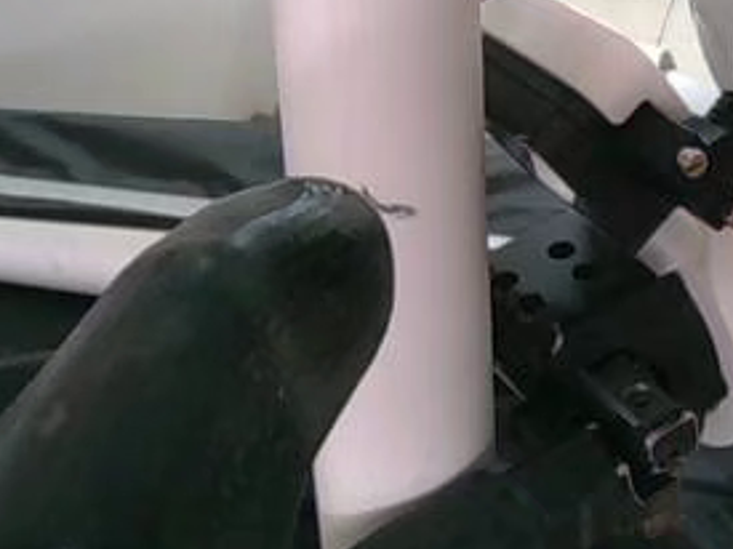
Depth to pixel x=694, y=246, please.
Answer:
about 20.7 cm
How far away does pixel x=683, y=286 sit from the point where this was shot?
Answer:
about 21.0 cm
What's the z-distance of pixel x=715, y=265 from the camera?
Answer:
about 20.8 cm
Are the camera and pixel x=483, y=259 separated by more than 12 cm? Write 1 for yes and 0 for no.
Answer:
1
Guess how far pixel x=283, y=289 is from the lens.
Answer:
about 8.2 cm
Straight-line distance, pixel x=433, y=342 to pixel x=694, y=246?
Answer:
about 5.7 cm
